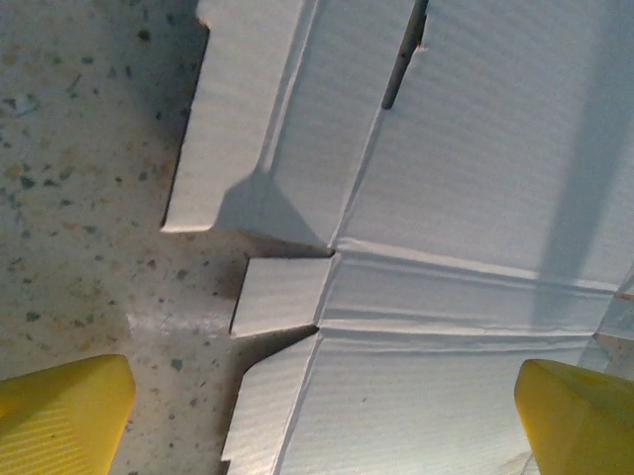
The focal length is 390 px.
measured depth of pixel (x=416, y=426) = 17.7 centimeters
pixel (x=38, y=396) depth = 6.9 centimeters
range to pixel (x=149, y=72) = 8.4 centimeters
the sheet located at (x=475, y=148) distance to camera = 13.4 centimeters
pixel (x=45, y=22) vs pixel (x=514, y=174) closest = pixel (x=45, y=22)
depth of pixel (x=72, y=17) = 7.5 centimeters
